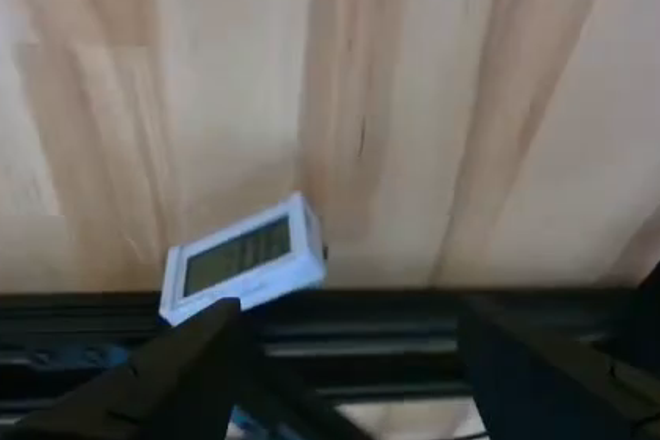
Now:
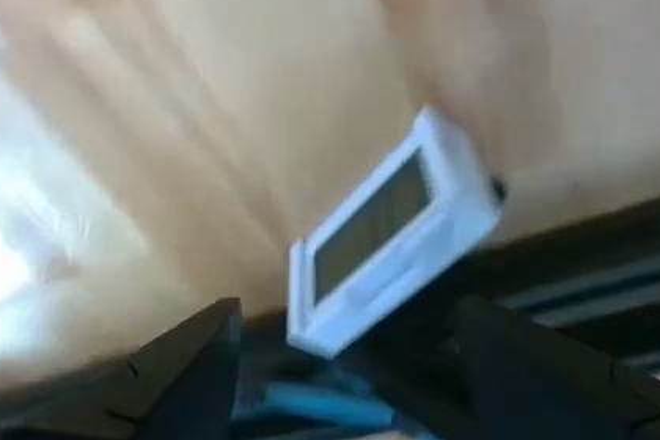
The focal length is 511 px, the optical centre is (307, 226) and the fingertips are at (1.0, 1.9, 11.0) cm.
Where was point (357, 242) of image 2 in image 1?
[226, 261]
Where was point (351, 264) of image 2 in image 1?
[221, 275]
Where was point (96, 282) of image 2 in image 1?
out of view
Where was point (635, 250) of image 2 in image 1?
[387, 314]
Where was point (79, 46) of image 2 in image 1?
[92, 67]
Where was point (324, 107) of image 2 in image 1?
[238, 167]
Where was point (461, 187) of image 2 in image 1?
[309, 248]
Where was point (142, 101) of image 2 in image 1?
[116, 115]
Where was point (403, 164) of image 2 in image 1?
[274, 220]
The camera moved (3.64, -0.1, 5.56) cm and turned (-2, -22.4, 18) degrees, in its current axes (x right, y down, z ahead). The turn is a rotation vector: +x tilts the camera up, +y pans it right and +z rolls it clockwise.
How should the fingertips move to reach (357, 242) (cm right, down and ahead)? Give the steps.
Match in image 1: (226, 261)
Lens distortion: small
Corrected for the turn = (226, 261) rotated by (2, 22.4, -18) degrees = (438, 235)
Disparity in x = 438 - 357 = 81 px
Pixels from centre = 438 - 307 = 131 px
Depth = (focal length * move right - pixels from centre * move ahead) / disparity = (511 * 3.64 - 131 * 5.56) / 81 = (1860.04 - 728.36) / 81 = 1131.68 / 81 = 14.0 cm
Right of the camera = (x - centre x) * depth / focal length = (357 - 307) * 14.0 / 511 = 1.4 cm
Down from the camera = (y - centre y) * depth / focal length = (242 - 226) * 14.0 / 511 = 0.4 cm
From the fingertips = (right, down, depth) - fingertips = (1.4, 0.4, 14.0) - (1.0, 1.9, 11.0) = (0.4, -1.5, 3.0) cm
Between the fingers? no
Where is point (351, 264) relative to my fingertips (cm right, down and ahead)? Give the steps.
Match in image 1: (221, 275)
Lens distortion: small
Corrected for the turn = (221, 275) rotated by (2, 22.4, -18) degrees = (437, 250)
Disparity in x = 437 - 351 = 86 px
Pixels from centre = 437 - 307 = 130 px
Depth = (focal length * move right - pixels from centre * move ahead) / disparity = (511 * 3.64 - 130 * 5.56) / 86 = (1860.04 - 722.8) / 86 = 1137.24 / 86 = 13.2 cm
Right of the camera = (x - centre x) * depth / focal length = (351 - 307) * 13.2 / 511 = 1.1 cm
Down from the camera = (y - centre y) * depth / focal length = (264 - 226) * 13.2 / 511 = 1.0 cm
From the fingertips = (right, down, depth) - fingertips = (1.1, 1.0, 13.2) - (1.0, 1.9, 11.0) = (0.1, -0.9, 2.2) cm
Between the fingers? no
